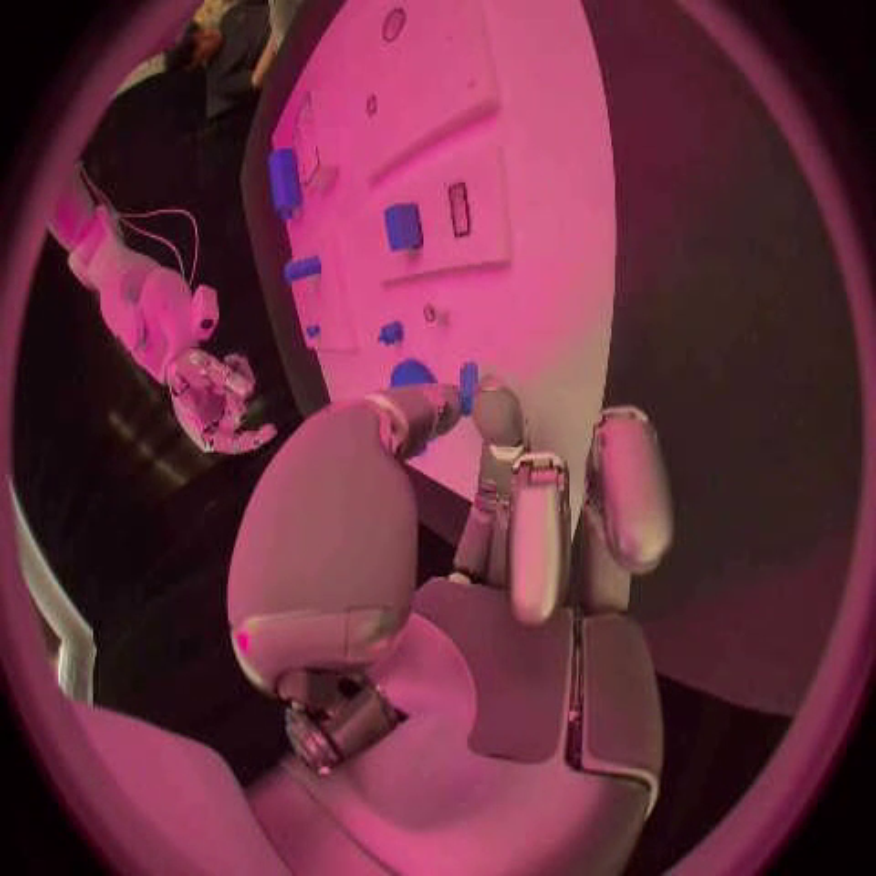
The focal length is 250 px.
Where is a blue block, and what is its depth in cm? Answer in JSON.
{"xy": [402, 219], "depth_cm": 12.4}
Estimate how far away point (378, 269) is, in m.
0.180
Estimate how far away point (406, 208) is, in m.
0.123
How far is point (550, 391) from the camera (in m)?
0.135
